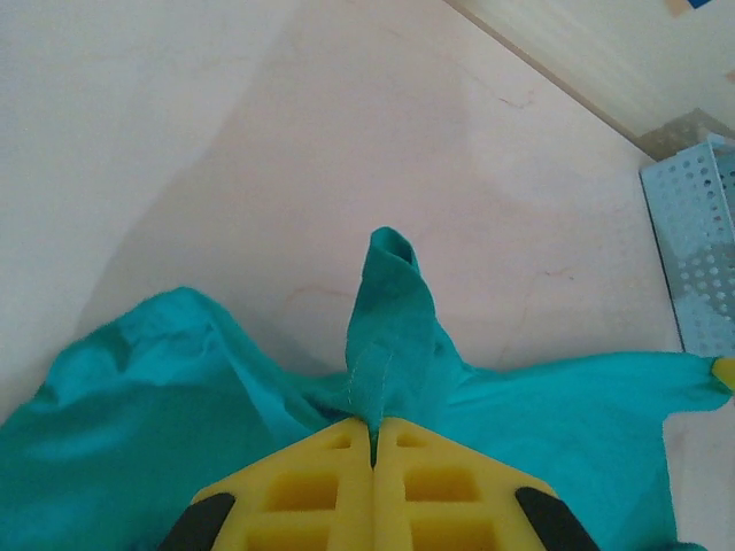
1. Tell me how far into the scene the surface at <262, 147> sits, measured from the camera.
26.6 centimetres
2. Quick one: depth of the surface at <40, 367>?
18.4 centimetres
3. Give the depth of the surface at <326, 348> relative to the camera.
26.5 centimetres
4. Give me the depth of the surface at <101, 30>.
22.4 centimetres
